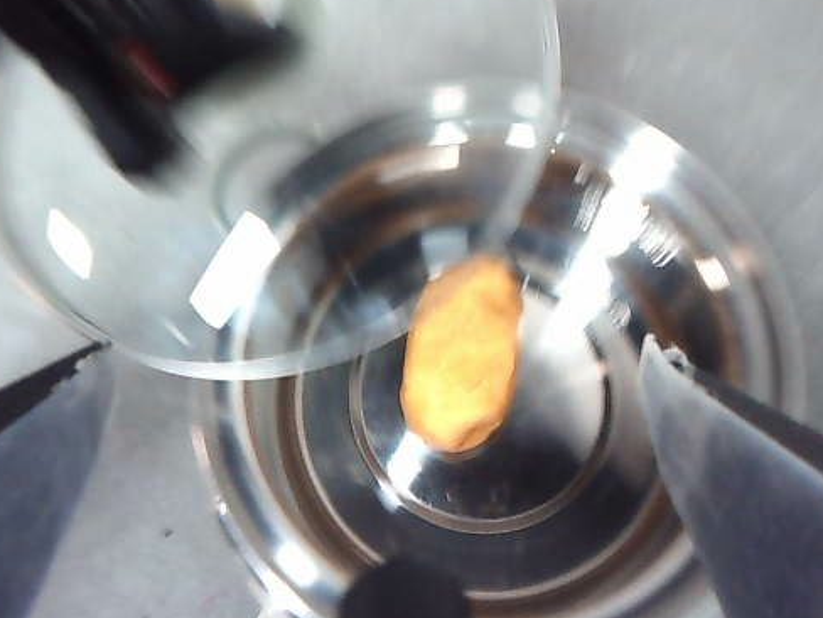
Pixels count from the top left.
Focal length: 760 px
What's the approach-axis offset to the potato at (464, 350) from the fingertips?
Roughly 6.7 inches.
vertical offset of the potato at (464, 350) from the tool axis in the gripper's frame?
Down by 4.0 inches.
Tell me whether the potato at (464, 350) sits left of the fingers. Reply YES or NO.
NO.
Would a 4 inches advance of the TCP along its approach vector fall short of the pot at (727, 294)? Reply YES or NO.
YES.
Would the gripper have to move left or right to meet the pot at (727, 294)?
Right.
